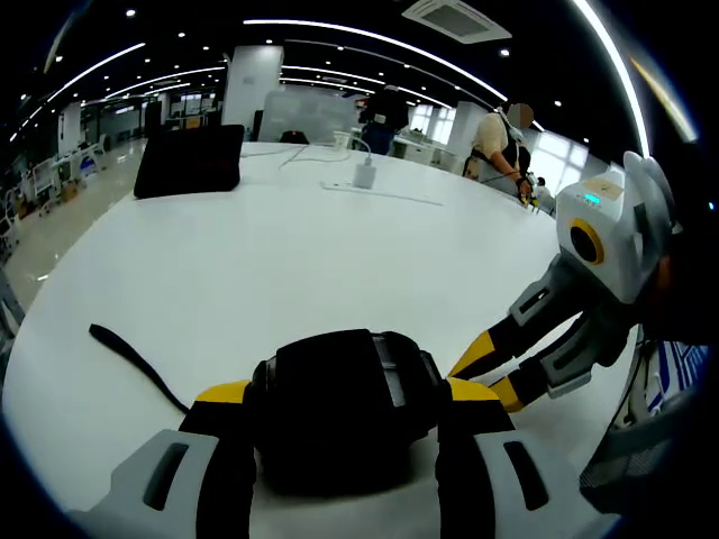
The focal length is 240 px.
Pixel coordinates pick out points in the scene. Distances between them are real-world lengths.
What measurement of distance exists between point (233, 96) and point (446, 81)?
14.344 ft

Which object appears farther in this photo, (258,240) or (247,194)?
(247,194)

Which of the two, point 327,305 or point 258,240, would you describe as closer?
point 327,305

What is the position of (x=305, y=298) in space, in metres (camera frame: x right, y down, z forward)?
(-0.045, 0.022, 0.215)

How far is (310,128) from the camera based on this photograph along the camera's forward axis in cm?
96.9

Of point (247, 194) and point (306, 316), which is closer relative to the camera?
point (306, 316)

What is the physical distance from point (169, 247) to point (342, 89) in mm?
6708

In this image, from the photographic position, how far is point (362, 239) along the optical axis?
32.3 cm

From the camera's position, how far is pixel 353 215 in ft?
1.26

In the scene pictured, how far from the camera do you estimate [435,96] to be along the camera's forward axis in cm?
458.5

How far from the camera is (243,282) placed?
21.1 centimetres

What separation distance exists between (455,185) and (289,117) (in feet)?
2.67

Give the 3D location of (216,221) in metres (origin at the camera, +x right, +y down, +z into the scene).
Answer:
(-0.194, -0.074, 0.289)

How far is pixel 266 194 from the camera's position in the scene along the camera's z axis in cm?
38.9

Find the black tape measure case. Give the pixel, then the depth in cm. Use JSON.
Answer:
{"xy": [343, 410], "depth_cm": 7.0}

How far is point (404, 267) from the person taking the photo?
289 mm

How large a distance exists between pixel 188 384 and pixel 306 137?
1.13m

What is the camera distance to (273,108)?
0.88 meters
